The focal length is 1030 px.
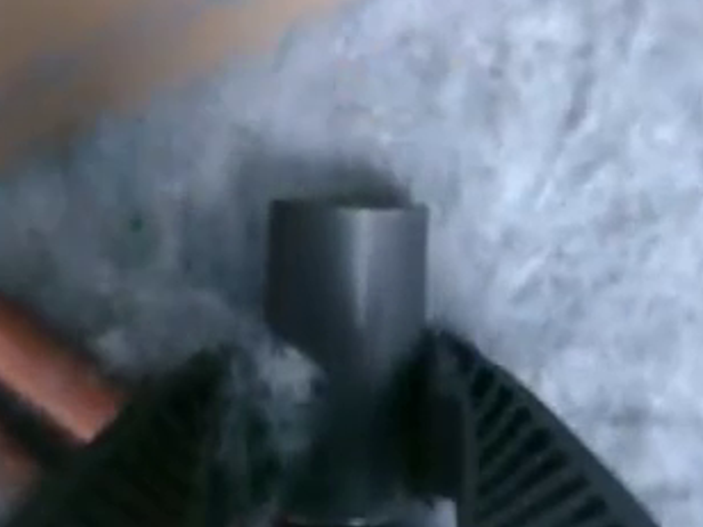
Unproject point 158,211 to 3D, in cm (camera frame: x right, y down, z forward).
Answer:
(-2.6, -0.7, 13.9)

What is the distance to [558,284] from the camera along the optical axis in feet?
0.43

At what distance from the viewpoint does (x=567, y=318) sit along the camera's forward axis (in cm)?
13.0

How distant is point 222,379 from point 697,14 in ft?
0.24

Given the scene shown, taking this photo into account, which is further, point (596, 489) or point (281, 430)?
point (281, 430)

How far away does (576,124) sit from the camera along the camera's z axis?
5.01 inches

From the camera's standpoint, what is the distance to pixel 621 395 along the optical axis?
5.09 inches

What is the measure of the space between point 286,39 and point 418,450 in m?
0.06

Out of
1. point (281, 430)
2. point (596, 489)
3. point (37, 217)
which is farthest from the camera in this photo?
point (37, 217)

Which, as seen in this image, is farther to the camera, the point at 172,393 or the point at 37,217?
the point at 37,217

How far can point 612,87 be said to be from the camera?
0.13 m

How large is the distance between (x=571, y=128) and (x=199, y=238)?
51 millimetres

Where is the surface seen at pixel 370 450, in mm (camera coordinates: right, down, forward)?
(2, 22, 122)

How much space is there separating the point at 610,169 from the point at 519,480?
0.04 m

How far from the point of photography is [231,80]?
0.14m

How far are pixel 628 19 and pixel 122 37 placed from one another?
0.203 feet

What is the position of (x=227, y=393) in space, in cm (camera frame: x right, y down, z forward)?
(-1.4, 1.4, 11.7)

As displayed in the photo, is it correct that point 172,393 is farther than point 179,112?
No

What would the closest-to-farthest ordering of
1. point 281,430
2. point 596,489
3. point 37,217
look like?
point 596,489
point 281,430
point 37,217

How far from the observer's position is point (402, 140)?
13.2 centimetres

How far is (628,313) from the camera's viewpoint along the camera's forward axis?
0.13m

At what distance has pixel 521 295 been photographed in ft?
0.43
